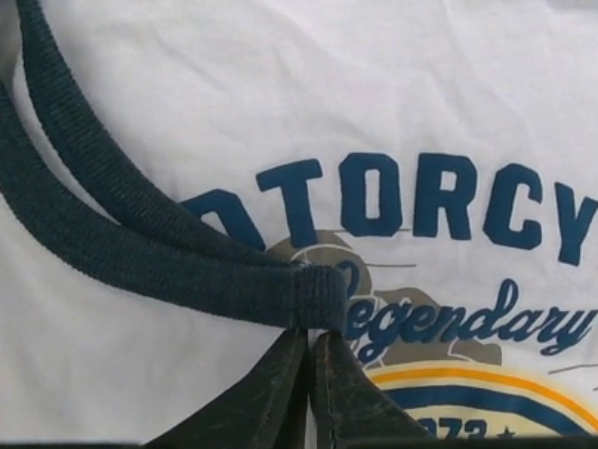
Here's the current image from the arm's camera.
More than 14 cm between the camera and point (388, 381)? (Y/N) Y
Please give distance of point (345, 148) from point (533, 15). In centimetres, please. 7.7 cm
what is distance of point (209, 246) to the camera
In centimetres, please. 15.7 cm
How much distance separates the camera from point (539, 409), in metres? 0.194 m
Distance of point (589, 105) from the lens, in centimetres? 19.4 cm
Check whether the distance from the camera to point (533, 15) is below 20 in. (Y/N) Y
